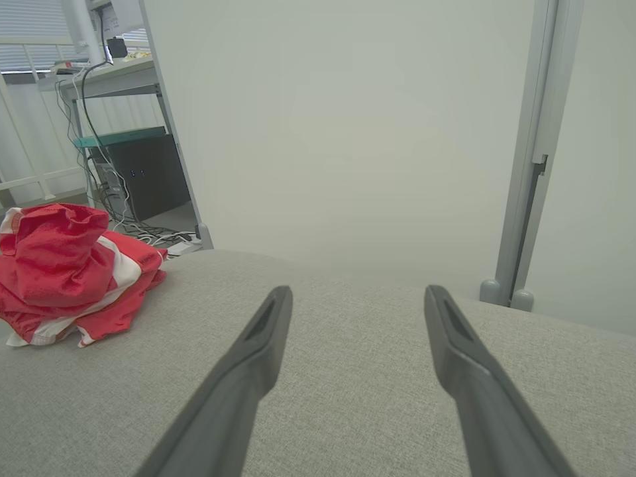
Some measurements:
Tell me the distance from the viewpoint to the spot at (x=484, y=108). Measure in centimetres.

The camera is 56.9 cm from the spot at (x=484, y=108).

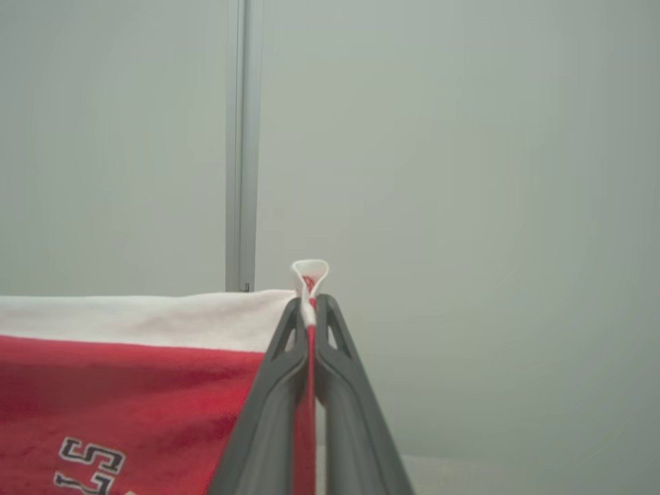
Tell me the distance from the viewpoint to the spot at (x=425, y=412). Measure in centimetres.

The camera is 68.3 cm from the spot at (x=425, y=412).

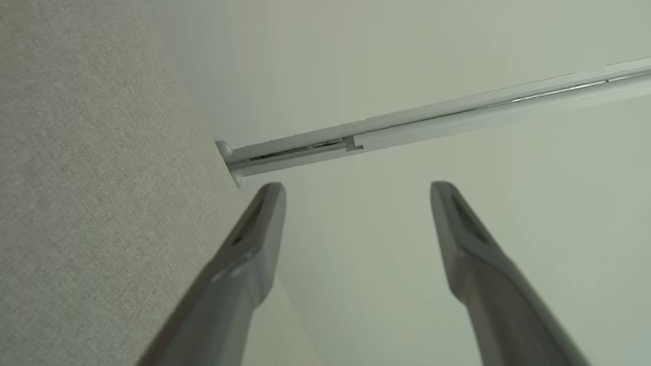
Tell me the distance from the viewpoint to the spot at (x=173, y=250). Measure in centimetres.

The camera is 29.8 cm from the spot at (x=173, y=250).

